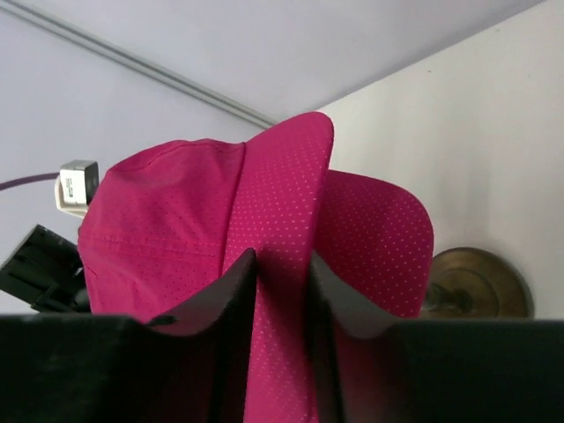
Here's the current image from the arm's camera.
Q: What's the camera depth reading for the dark stand at (476, 282)? Tell me briefly.
A: Looks like 442 millimetres.
Q: What's the camera depth reading for the point at (353, 99)? Tell me briefly.
A: Looks like 783 millimetres.
Q: What's the camera depth reading for the pink cap at (168, 229)? Tell me briefly.
A: Looks like 185 millimetres.
Q: What's the camera depth reading for the point at (341, 73)? Tell me briefly.
A: Looks like 753 millimetres.
Q: What's the camera depth reading for the point at (244, 262)? Tell me briefly.
A: Looks like 125 millimetres.
Q: What's the camera depth reading for the point at (324, 112)? Tell me briefly.
A: Looks like 864 millimetres.
Q: Find out if the point at (454, 285) is farther than 300 millimetres from the camera
A: yes
